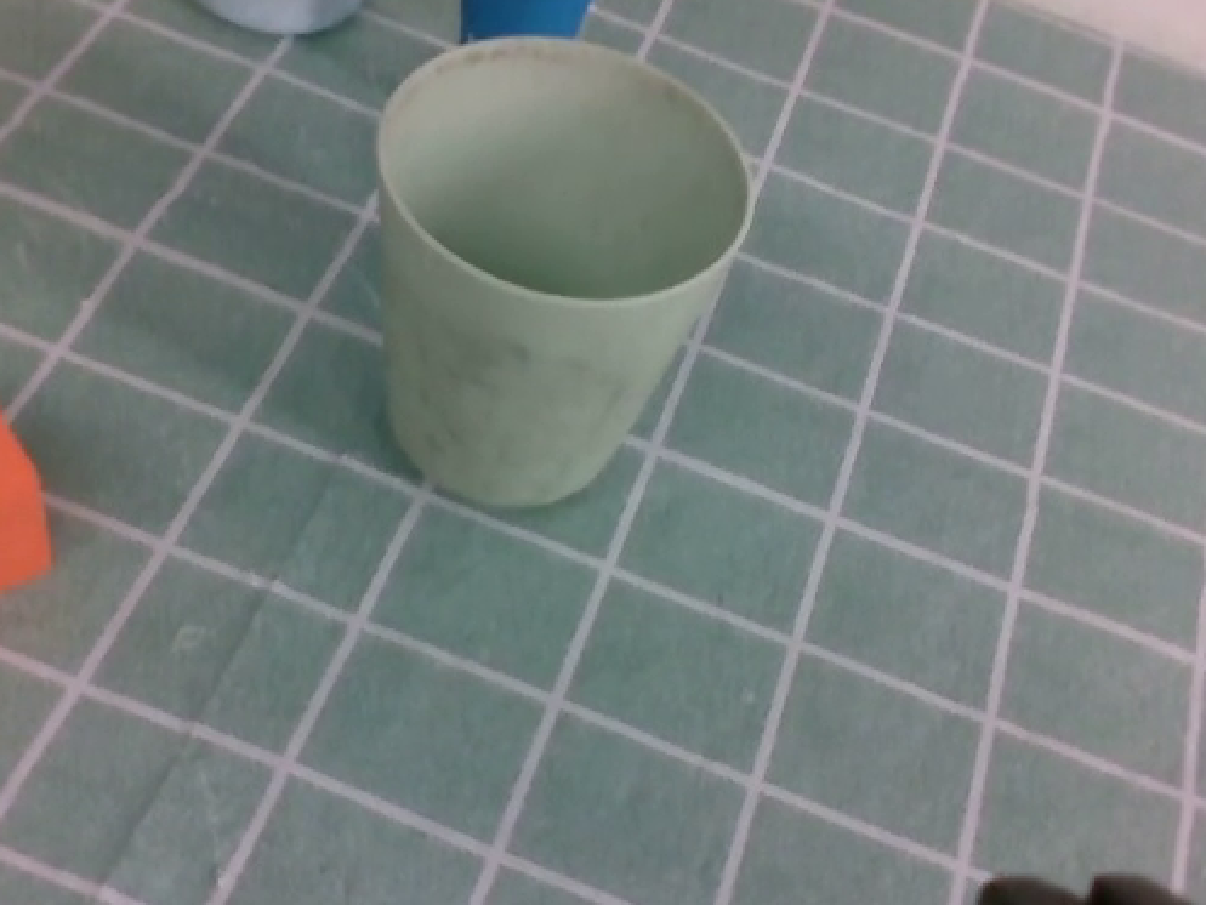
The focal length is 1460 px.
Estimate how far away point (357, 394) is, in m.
0.380
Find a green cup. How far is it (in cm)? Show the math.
Pixel: (564, 195)
Opposite edges: (559, 40), (576, 491)
Size in pixels = sqrt((576 - 559)^2 + (491 - 40)^2) = 451 px
Actual size: about 10.4 cm
Distance = focal length * actual size / size in pixels = 1460 * 10.4 / 451 = 33.7 cm
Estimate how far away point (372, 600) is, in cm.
34.7
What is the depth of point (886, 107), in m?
0.487
